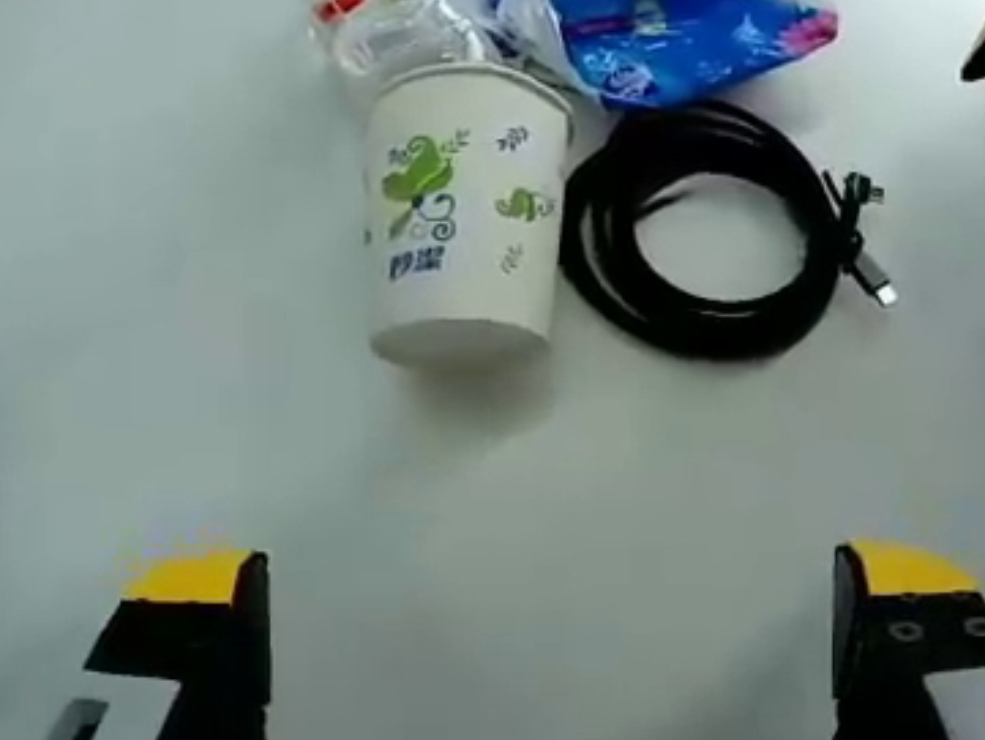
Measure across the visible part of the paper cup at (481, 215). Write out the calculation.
Actual span ≈ 5.4 cm
Edges: (369, 215), (557, 215)
Span in pixels = 557 − 369 = 188 px
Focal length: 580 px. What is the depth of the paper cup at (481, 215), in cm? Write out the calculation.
Depth = focal length × actual span / span in pixels = 580 × 5.4 / 188 = 16.7 cm
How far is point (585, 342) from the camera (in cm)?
19.8
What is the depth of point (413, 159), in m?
0.16
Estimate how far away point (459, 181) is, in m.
0.15
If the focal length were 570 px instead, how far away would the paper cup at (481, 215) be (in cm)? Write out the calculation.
Depth = focal length × actual span / span in pixels = 570 × 5.4 / 188 = 16.4 cm
